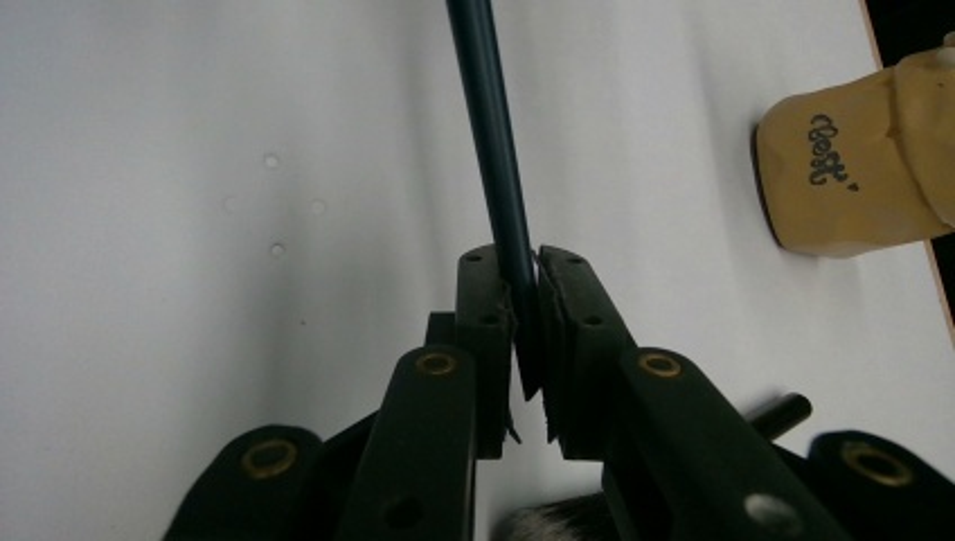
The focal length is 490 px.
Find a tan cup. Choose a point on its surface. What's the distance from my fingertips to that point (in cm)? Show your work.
Where the fingertips would meet: pixel (515, 299), depth ≈ 11.2 cm
Tan cup: pixel (854, 140), depth ≈ 20.3 cm
Forward = object depth - fingertip depth = 20.3 - 11.2 = 9.1 cm
Right of the fingertips ≈ 14.9 cm
Down from the fingertips ≈ -6.1 cm
Total distance = sqrt(forward^2 + right^2 + down^2) = sqrt(9.1^2 + 14.9^2 + (-6.1)^2) = 18.5 cm
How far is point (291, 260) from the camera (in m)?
0.12
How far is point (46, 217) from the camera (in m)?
0.09
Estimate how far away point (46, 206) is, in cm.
9.5
